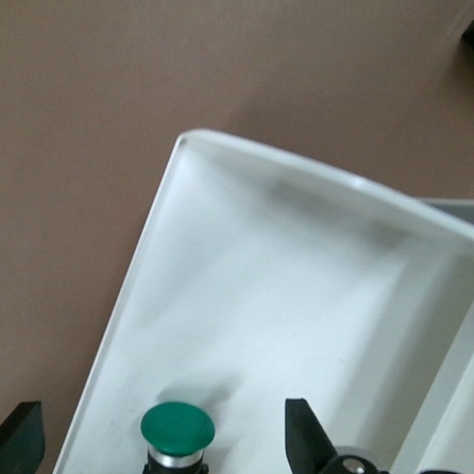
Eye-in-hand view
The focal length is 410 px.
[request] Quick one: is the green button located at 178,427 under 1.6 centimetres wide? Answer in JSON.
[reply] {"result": false}
